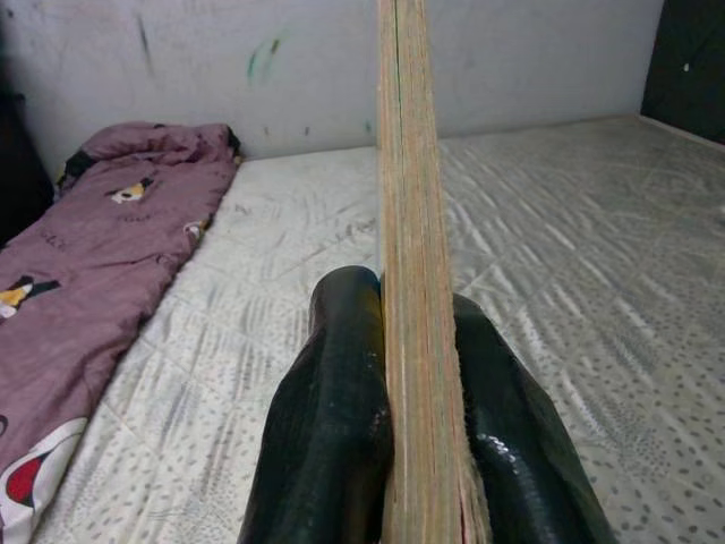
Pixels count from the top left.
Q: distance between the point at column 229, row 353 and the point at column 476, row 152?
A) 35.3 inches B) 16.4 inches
A

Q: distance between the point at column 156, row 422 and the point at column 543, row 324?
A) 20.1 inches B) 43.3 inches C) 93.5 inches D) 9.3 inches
A

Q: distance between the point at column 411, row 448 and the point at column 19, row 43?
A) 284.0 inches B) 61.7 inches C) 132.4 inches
B

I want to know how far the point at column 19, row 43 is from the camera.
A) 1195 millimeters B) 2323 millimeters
A

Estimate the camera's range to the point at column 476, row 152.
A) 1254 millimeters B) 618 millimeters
A

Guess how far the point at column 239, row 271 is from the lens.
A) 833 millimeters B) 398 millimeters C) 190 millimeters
A

